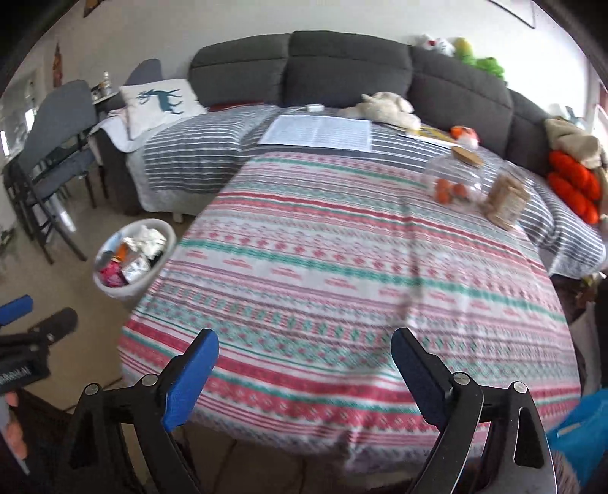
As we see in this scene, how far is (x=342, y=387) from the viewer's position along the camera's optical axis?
0.652 ft

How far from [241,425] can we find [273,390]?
0.156 ft

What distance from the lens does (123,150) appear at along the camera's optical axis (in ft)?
2.007

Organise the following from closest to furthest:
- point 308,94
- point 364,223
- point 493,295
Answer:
point 493,295, point 364,223, point 308,94

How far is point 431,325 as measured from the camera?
0.801 feet

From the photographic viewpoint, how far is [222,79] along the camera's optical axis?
0.812m

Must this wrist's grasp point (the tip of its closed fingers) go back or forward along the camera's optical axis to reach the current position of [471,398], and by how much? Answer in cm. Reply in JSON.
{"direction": "back", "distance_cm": 7.5}

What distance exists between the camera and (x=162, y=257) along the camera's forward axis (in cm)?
33.8

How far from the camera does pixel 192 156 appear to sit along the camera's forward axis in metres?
0.625

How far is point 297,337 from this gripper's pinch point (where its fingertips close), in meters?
0.119

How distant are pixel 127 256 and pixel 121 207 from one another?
2.879 ft

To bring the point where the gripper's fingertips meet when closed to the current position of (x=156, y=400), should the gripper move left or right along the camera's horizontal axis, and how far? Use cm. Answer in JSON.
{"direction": "left", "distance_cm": 5.1}

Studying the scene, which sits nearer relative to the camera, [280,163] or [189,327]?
[189,327]

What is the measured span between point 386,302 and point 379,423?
0.476ft

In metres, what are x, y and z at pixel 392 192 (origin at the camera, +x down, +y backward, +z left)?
(-0.158, -0.457, -0.184)

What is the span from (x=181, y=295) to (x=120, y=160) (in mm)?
859

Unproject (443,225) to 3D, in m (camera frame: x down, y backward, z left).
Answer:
(-0.080, -0.384, -0.260)

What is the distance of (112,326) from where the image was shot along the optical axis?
21.57 inches

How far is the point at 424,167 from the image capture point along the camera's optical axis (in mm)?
523

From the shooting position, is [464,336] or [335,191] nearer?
[464,336]

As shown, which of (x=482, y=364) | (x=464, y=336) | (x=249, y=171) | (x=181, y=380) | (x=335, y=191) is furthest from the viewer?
(x=249, y=171)

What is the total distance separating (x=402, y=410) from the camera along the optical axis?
17.8 cm

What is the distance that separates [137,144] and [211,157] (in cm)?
37.5

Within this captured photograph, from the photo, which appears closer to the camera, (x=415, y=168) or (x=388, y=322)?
(x=388, y=322)

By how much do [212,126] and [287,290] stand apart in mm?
659

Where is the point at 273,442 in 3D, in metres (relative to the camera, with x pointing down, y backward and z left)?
(0.157, -0.168, 0.029)

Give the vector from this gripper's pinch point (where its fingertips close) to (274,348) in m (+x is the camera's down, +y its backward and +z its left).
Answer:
(0.047, -0.102, 0.034)
